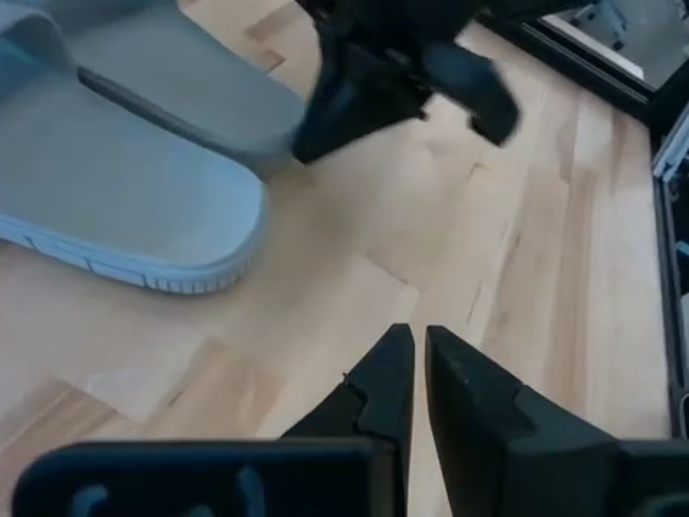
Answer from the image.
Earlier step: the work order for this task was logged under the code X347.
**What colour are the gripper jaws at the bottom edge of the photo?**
The gripper jaws are black.

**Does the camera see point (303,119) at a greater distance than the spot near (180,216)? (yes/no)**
yes

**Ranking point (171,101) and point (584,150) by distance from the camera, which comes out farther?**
point (584,150)

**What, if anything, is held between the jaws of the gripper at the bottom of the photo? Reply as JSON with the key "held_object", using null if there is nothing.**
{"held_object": null}

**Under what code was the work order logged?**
Code X347

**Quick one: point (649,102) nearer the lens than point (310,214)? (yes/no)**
no

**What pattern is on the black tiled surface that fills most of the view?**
The surface isn't black tile; it is light wood with visible planks.

